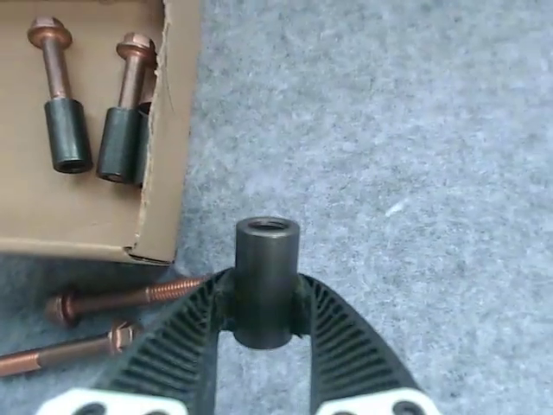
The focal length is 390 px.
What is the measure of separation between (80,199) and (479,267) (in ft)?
0.646

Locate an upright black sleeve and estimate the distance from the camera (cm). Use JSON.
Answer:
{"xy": [266, 259], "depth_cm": 10.6}

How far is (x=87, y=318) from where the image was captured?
188 mm

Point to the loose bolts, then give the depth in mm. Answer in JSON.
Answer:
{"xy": [130, 298], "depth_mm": 181}

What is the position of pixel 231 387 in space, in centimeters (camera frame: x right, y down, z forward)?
(-2.5, 8.1, 17.7)

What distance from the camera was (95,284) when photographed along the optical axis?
19.1cm

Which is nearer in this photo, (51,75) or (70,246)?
(70,246)

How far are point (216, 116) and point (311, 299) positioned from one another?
0.419ft

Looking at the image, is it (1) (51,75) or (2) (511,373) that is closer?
(2) (511,373)

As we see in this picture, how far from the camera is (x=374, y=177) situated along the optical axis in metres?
0.193

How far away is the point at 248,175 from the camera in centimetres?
19.7

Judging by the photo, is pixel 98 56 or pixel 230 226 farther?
pixel 98 56

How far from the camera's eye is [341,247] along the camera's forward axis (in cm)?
18.7

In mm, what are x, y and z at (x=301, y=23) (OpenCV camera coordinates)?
(8, -100, 213)

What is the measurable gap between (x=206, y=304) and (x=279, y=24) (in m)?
0.167

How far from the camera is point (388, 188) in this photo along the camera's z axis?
192 millimetres

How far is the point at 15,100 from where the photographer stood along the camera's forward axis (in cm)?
21.1

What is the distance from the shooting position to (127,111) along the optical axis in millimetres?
189

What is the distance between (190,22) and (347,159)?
104 millimetres
